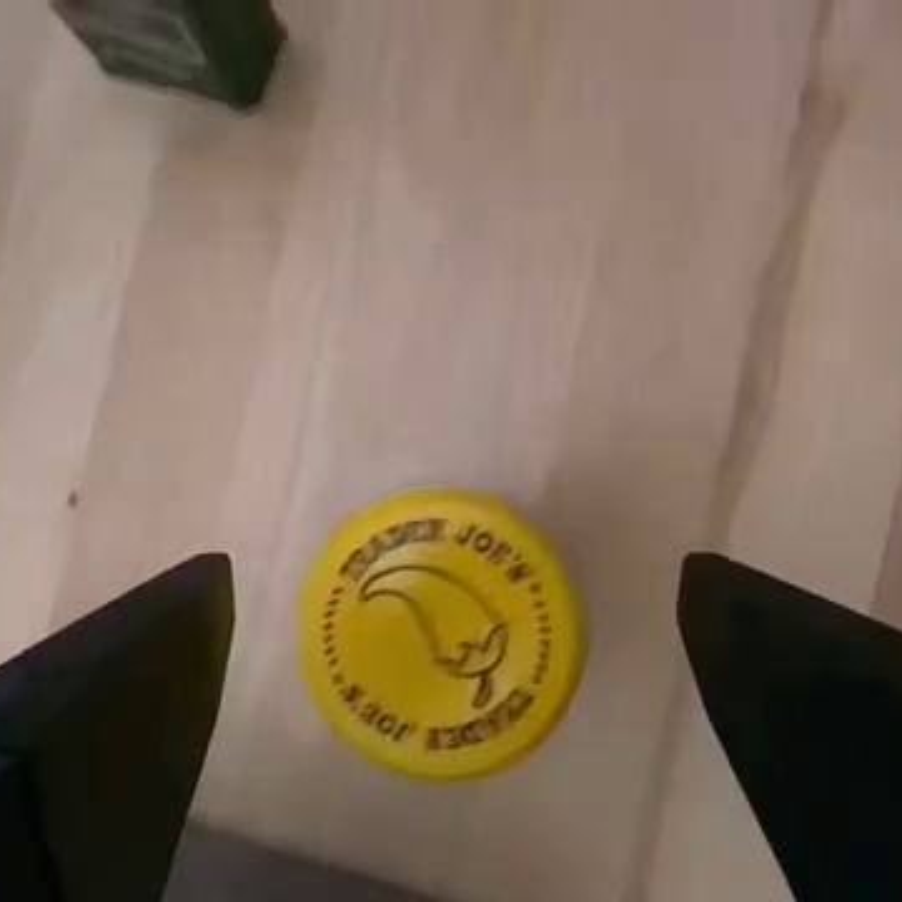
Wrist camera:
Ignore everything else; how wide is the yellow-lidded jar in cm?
4.6
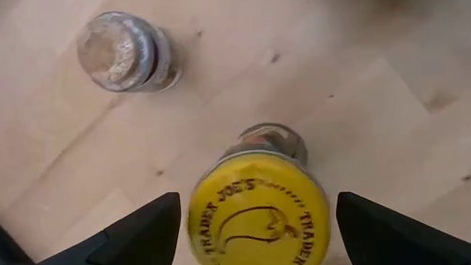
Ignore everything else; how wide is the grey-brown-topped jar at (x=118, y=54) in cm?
5.0
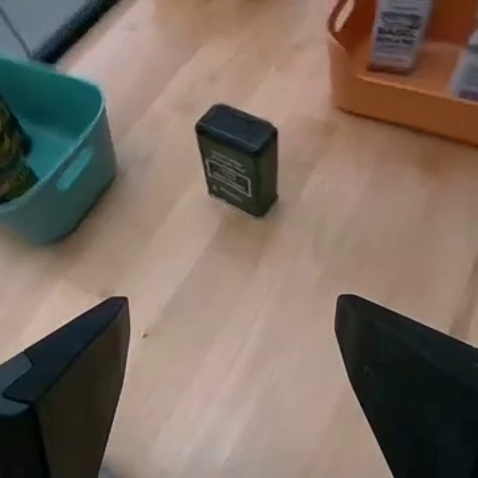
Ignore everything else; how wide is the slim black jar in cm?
6.1
